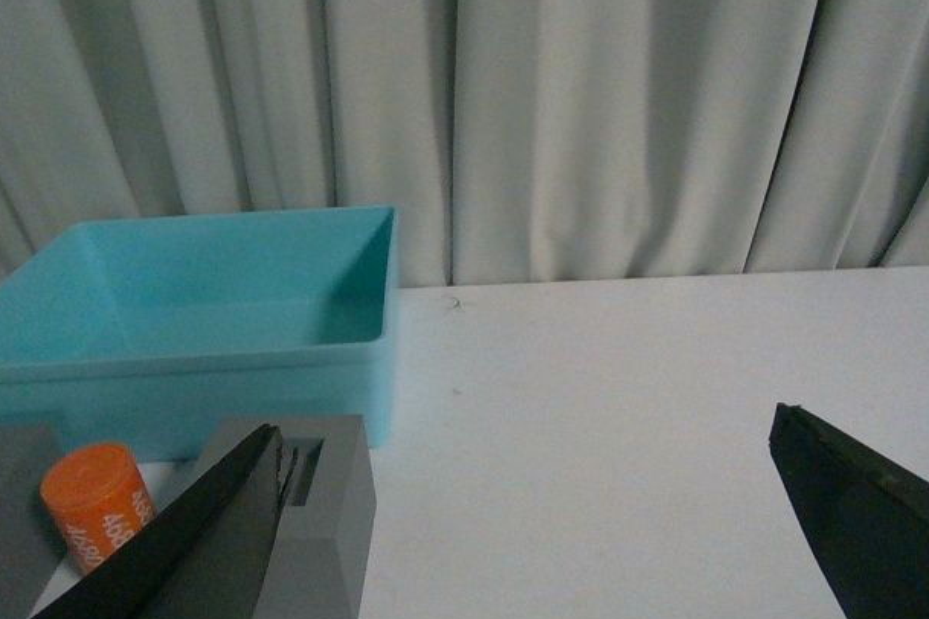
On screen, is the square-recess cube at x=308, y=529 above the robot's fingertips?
no
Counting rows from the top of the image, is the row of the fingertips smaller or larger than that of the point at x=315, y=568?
smaller
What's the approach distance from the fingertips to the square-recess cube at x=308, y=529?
12 cm
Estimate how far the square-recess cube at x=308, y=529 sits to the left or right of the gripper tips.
left 8 cm
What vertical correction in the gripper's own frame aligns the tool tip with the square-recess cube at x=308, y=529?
down 18 cm
